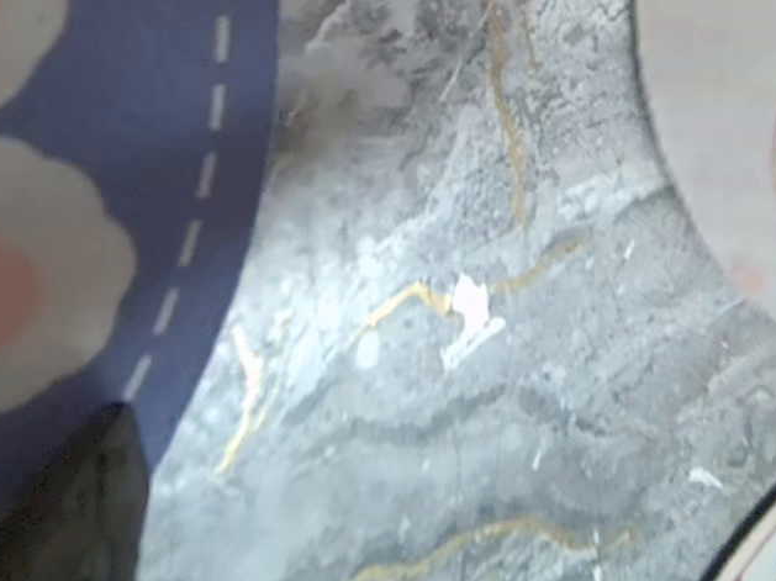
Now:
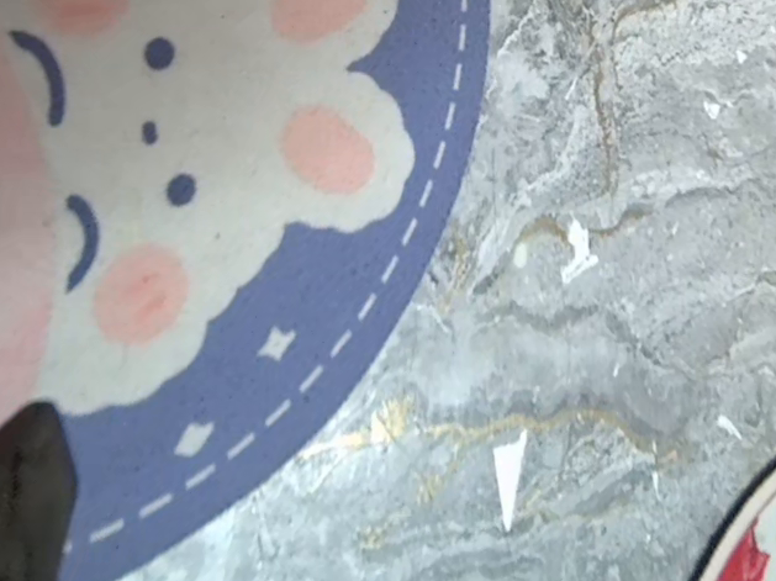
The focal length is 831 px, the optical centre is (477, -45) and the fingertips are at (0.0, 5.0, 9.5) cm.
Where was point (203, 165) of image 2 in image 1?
out of view
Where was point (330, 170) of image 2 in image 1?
out of view
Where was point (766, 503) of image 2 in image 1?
[754, 554]
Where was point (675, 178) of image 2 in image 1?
[630, 180]
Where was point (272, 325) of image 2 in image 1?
out of view
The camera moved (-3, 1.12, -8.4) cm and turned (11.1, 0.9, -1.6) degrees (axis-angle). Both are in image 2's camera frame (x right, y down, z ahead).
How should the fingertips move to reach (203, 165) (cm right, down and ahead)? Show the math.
In image 1: out of view, so can't triangulate
Depth: about 14.8 cm
Right of the camera: about -4.9 cm
Down from the camera: about 3.5 cm
Offset = (right, down, depth) - fingertips = (-4.9, 3.5, 14.8) - (0.0, 5.0, 9.5) = (-4.9, -1.5, 5.3) cm
If I closed now, would that point be between the fingertips? no
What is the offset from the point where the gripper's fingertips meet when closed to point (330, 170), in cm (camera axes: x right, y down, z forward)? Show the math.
In image 1: out of view, so can't triangulate
Depth: about 16.3 cm
Right of the camera: about -2.9 cm
Down from the camera: about 4.0 cm
Offset = (right, down, depth) - fingertips = (-2.9, 4.0, 16.3) - (0.0, 5.0, 9.5) = (-2.9, -1.0, 6.8) cm
If I closed now, would that point be between the fingertips? no
